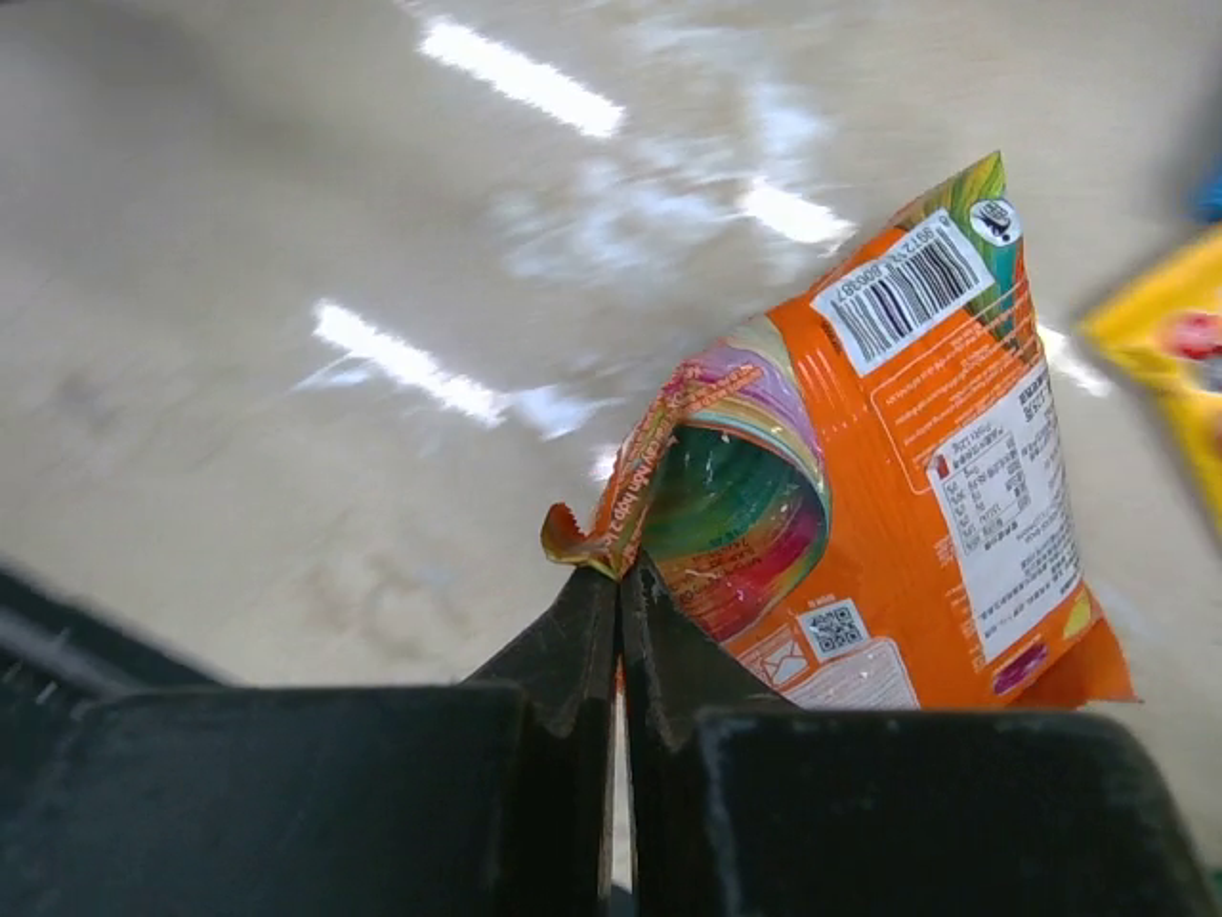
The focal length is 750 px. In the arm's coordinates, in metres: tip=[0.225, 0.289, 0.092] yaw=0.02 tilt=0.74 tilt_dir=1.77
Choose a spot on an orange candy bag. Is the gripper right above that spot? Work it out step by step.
Orange candy bag: pixel (837, 486)
Going straight down, the gripper lands at: (665, 489)
Error right in the image: about 0.042 m
Error up in the image: about 0.015 m
Image right, in the arm's axes = (cos(yaw), sin(yaw)) = (cos(0.02), sin(0.02)) = (1.000, 0.020)
Image up, in the arm's axes = (-sin(yaw), cos(yaw)) = (-0.020, 1.000)
Move = error right * image right + error up * image up = 0.042 * (1.000, 0.020) + 0.015 * (-0.020, 1.000) = (0.042, 0.016) m
Goal = tip + move = (0.225, 0.289) + (0.042, 0.016) = (0.267, 0.305) m
Length of the move = sqrt(0.042^2 + 0.016^2) = 0.045 m
Lined up (within 0.02 m)? 0.045 >= 0.02, so no
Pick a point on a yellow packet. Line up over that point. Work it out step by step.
Yellow packet: pixel (1159, 329)
Going straight down, the gripper lands at: (665, 489)
Error right in the image: about 0.126 m
Error up in the image: about 0.046 m
Image right, in the arm's axes = (cos(yaw), sin(yaw)) = (cos(0.02), sin(0.02)) = (1.000, 0.020)
Image up, in the arm's axes = (-sin(yaw), cos(yaw)) = (-0.020, 1.000)
Move = error right * image right + error up * image up = 0.126 * (1.000, 0.020) + 0.046 * (-0.020, 1.000) = (0.125, 0.049) m
Goal = tip + move = (0.225, 0.289) + (0.125, 0.049) = (0.350, 0.338) m
Length of the move = sqrt(0.125^2 + 0.049^2) = 0.134 m
Lined up already (within 0.02 m)? 0.134 >= 0.02, so no
